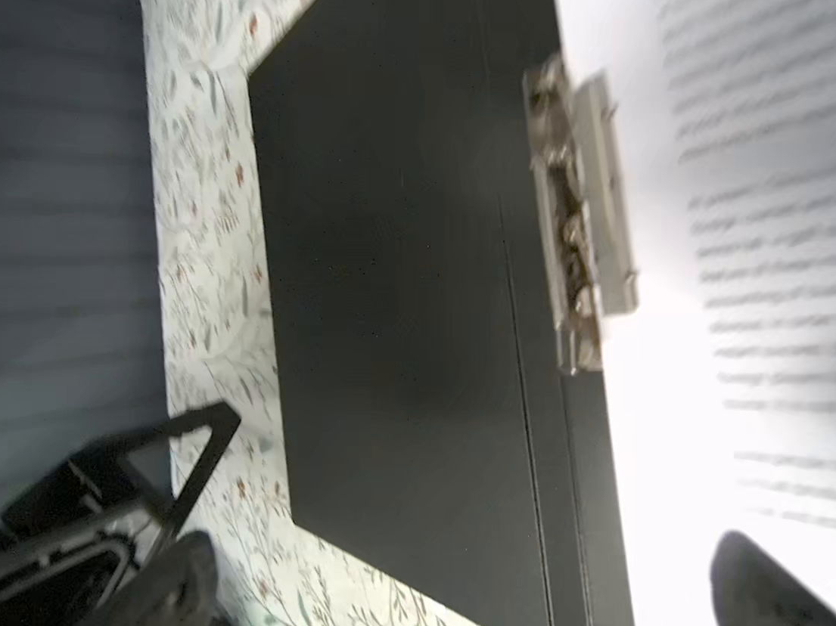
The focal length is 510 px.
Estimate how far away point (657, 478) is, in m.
0.158
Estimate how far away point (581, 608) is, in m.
0.178
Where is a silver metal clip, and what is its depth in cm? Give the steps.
Pixel: (570, 117)
Edges: (560, 58), (600, 345)
Apparent size = √((600 - 560)² + (345 - 58)²) = 290 px
Physical size ≈ 9.3 cm
Depth = focal length × physical size / apparent size = 510 × 9.3 / 290 = 16.4 cm
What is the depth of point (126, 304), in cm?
63.8
